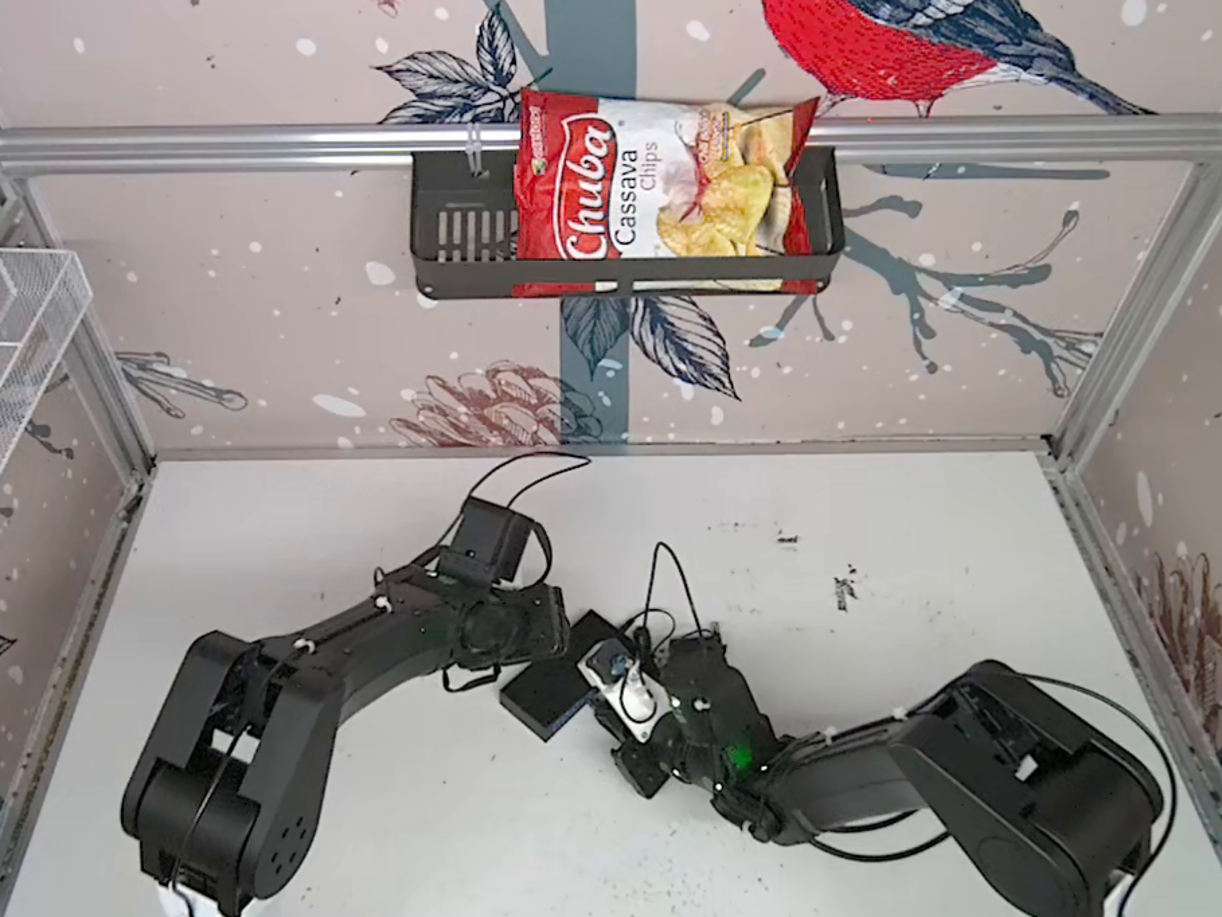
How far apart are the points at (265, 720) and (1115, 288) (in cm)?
104.9
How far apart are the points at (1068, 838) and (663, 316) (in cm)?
78.9
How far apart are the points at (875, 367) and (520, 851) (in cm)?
73.2
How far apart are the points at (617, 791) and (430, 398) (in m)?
0.563
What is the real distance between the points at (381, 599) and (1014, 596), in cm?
75.9
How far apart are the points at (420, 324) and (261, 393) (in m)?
0.239
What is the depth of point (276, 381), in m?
1.223
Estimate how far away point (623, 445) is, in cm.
129.3
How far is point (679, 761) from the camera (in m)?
0.860
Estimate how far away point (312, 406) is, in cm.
125.0
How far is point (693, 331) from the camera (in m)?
1.182
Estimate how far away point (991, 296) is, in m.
1.129
